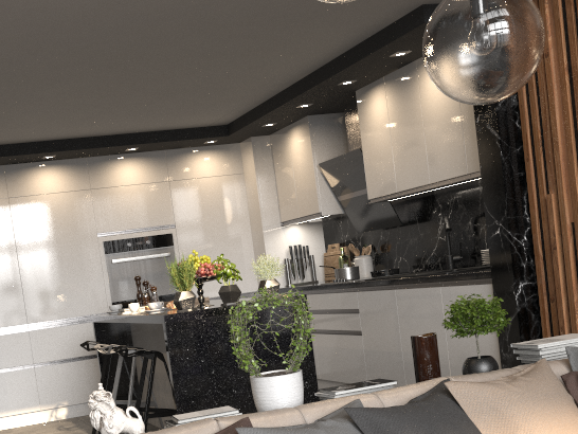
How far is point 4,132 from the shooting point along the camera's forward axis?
7.16 m

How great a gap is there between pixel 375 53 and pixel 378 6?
2.26 feet

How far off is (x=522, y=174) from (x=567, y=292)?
2.36 ft

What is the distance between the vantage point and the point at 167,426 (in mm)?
3634

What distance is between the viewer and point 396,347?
21.4 ft

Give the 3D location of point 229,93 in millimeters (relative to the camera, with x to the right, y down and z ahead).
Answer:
(-448, -894, 7031)

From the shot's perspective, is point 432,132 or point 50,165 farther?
point 50,165

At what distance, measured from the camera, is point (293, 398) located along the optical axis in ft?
12.1

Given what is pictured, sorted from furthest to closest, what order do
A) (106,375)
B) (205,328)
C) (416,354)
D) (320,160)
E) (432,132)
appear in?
(320,160) > (106,375) > (432,132) > (205,328) > (416,354)

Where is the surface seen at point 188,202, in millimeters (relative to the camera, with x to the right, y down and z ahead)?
(-930, -132, 8691)

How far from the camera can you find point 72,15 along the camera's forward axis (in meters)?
4.52

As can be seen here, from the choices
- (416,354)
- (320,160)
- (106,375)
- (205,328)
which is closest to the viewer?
(416,354)

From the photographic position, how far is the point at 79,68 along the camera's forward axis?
555 centimetres

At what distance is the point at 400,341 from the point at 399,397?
9.71 ft

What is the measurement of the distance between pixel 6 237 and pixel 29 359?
109 cm

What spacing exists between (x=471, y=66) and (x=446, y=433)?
1664 millimetres

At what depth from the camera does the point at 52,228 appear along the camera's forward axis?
8.17m

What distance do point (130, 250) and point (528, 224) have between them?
13.7ft

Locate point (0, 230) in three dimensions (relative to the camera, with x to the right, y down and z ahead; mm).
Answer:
(-2520, 101, 7995)

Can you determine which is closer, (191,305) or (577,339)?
(577,339)

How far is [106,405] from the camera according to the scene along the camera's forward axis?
3.43 meters

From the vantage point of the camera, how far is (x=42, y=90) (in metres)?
5.96
